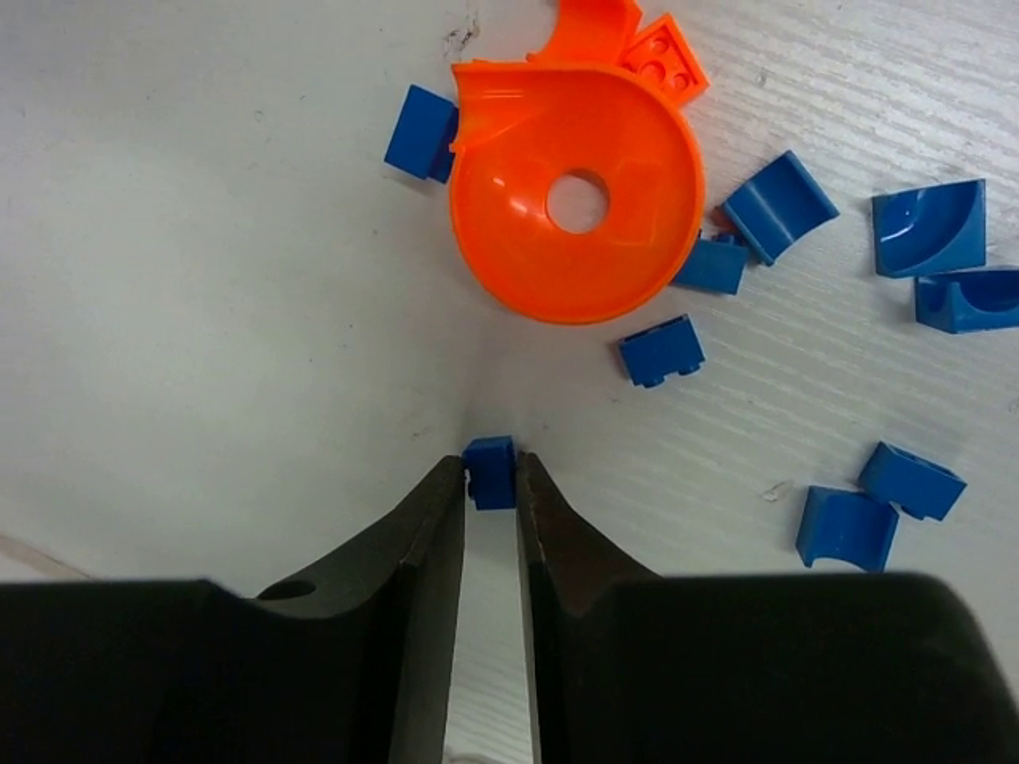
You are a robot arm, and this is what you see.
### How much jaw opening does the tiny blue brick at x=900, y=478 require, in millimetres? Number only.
11

